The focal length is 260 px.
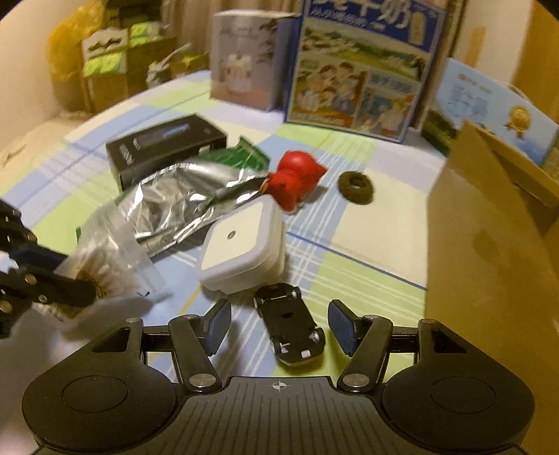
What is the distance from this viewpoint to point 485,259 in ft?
0.409

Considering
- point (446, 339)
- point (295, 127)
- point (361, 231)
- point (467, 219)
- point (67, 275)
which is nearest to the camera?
point (446, 339)

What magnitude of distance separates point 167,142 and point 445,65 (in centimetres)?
52.5

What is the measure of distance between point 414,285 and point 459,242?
6.1 cm

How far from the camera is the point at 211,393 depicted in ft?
0.176

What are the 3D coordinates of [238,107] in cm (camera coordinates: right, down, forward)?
(-7.4, -24.4, 42.7)

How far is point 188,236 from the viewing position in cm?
22.0

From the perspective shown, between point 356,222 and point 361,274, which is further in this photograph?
point 356,222

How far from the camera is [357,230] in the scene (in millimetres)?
253

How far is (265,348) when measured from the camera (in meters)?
0.164

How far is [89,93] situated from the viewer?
907 mm

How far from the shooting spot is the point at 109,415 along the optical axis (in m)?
0.037

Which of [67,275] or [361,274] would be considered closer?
[67,275]

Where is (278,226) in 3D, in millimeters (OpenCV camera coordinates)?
(0, -10, 173)

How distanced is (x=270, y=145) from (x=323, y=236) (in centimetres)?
17.1

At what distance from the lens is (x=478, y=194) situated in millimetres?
157

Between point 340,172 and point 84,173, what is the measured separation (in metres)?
0.336

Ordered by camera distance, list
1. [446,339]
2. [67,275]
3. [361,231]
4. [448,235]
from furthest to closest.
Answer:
[361,231] > [448,235] > [67,275] > [446,339]

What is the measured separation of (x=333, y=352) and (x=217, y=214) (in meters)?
0.140

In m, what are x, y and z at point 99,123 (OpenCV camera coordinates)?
(-0.326, -0.215, 0.358)

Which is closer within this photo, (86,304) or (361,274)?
(86,304)

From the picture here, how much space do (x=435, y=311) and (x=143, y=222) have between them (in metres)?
0.237

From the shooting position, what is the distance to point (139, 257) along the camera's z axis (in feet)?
0.481
